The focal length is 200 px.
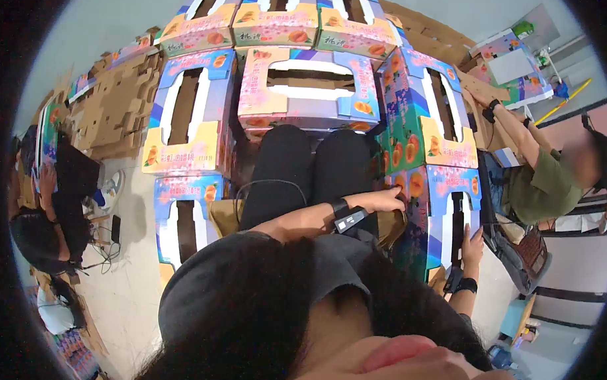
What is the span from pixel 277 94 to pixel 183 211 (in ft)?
1.416

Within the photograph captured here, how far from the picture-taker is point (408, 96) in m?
0.479

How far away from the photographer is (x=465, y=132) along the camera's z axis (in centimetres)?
45.7

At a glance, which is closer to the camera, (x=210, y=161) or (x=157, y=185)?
(x=210, y=161)

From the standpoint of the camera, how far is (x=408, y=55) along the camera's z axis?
1.509ft

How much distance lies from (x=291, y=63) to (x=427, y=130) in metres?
0.425

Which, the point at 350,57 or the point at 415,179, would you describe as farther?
the point at 350,57

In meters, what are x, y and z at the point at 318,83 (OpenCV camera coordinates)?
(0.044, -0.344, 0.593)

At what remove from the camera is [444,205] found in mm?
430

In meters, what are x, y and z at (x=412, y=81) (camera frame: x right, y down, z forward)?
(0.310, -0.314, 0.462)

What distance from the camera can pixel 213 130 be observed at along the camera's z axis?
47.4cm

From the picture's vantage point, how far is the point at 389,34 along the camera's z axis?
1.540 feet

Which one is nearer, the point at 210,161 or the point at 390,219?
the point at 210,161

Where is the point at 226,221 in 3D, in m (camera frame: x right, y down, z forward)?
(-0.197, 0.079, 0.487)

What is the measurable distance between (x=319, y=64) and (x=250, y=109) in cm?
25.0

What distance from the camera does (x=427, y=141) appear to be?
1.433 ft

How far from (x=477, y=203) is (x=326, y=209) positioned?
1.563 ft

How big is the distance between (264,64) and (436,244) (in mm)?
684

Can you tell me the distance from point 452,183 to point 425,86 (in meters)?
0.296

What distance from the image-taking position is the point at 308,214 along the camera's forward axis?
41.2 centimetres

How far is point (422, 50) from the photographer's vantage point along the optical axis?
935mm
